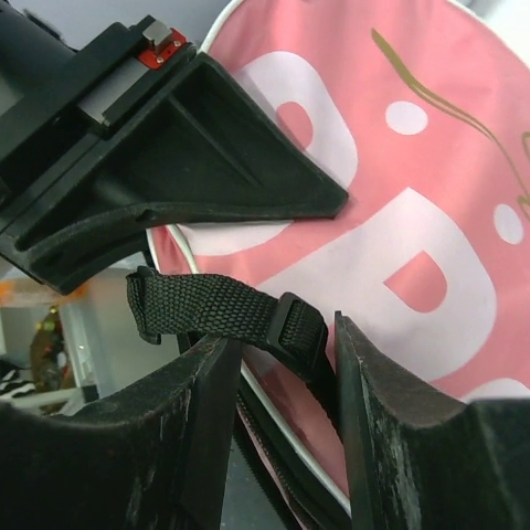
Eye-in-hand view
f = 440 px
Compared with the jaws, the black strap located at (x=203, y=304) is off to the left.
